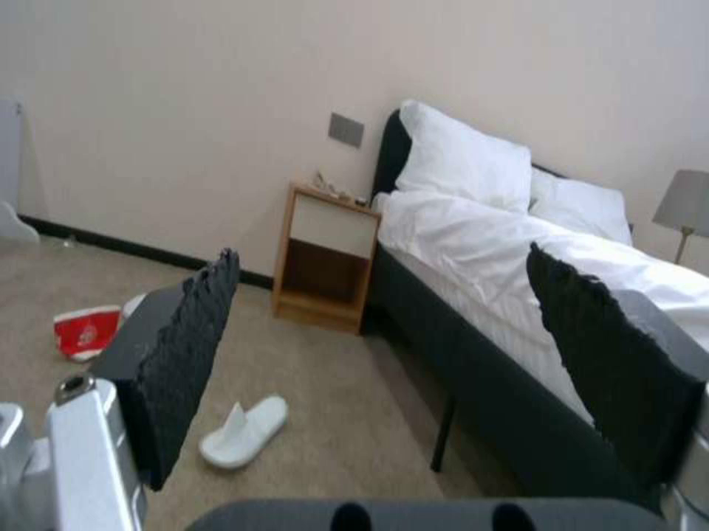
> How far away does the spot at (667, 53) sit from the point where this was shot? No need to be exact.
About 2.1 meters
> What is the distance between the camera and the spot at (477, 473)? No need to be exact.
About 1.0 meters
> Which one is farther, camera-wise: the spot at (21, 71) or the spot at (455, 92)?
The spot at (455, 92)
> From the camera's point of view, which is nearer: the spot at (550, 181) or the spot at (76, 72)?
The spot at (76, 72)
